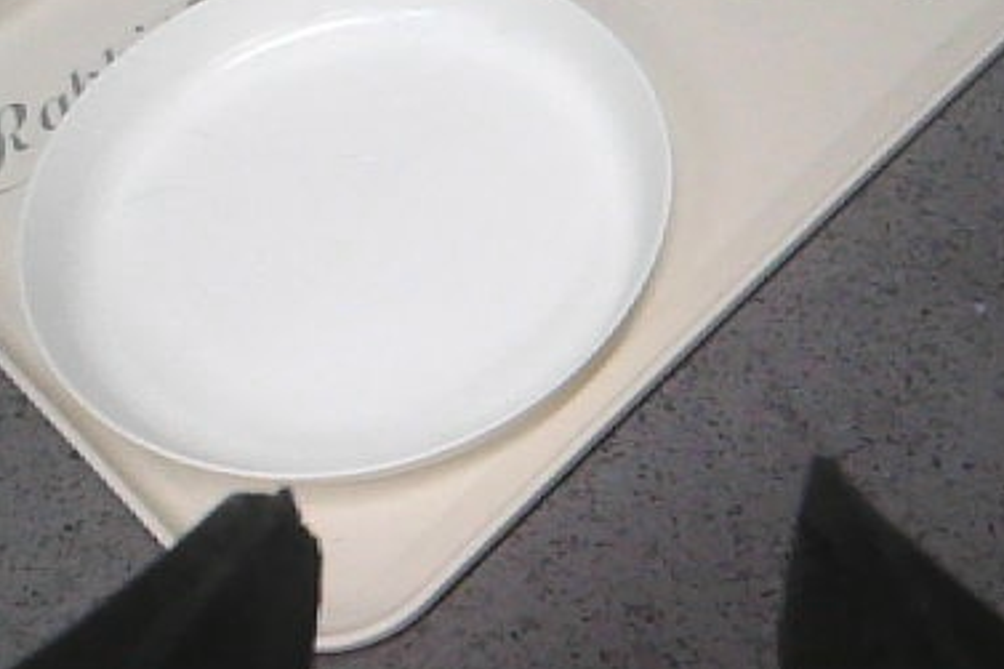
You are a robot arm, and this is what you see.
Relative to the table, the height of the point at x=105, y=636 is 22cm.
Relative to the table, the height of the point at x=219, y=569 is 21cm.
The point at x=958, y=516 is 0cm above the table.
